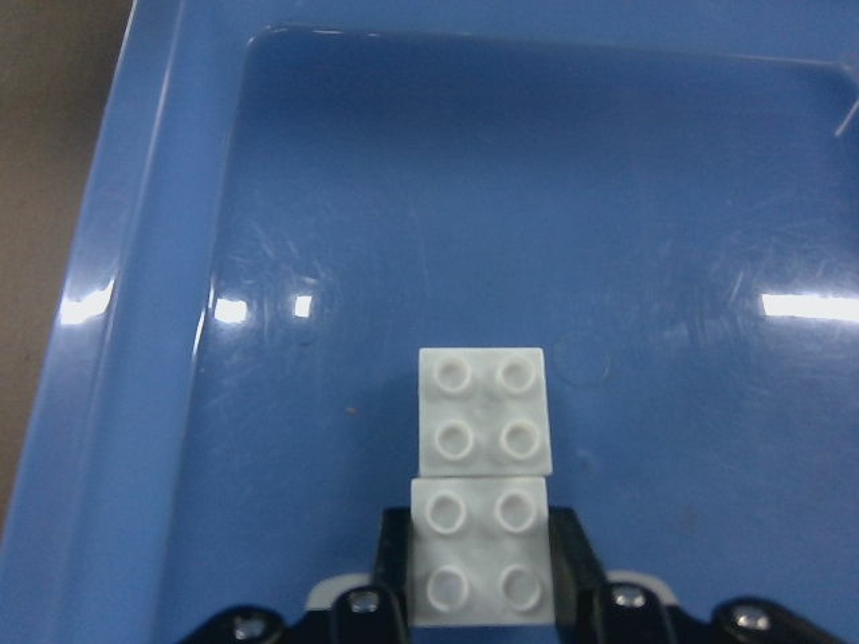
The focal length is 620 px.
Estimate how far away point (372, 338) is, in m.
0.176
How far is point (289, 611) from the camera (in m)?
0.151
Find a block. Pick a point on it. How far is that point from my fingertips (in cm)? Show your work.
Where the fingertips would meet: at (479, 551), depth ≈ 16.0 cm
Block: at (485, 415), depth ≈ 14.7 cm
Ahead = object depth - fingertip depth = 14.7 - 16.0 = -1.3 cm
Right of the fingertips ≈ 0.0 cm
Down from the fingertips ≈ -3.7 cm
Straight-line distance = sqrt(ahead^2 + right^2 + down^2) = sqrt((-1.3)^2 + 0.0^2 + (-3.7)^2) = 3.9 cm
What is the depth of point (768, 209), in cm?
19.7
